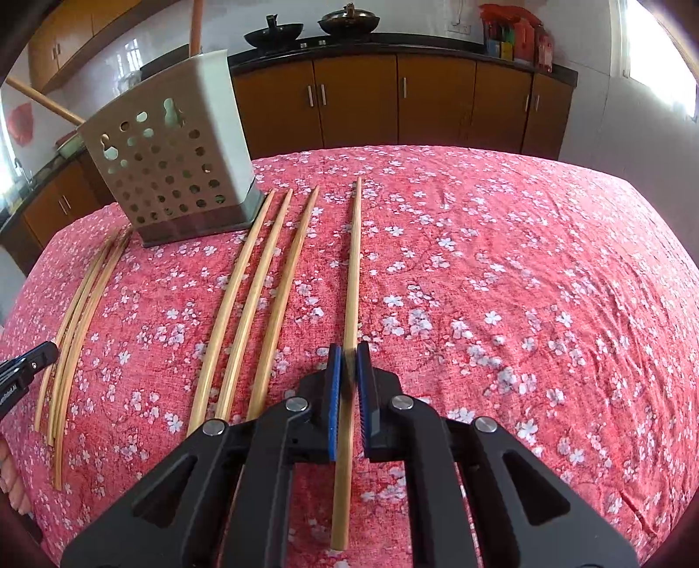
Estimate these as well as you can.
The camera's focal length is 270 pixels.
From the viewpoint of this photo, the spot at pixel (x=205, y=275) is 18 centimetres away.
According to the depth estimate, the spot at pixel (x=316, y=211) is 21 centimetres from the camera.
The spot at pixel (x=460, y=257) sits 17 centimetres from the camera.
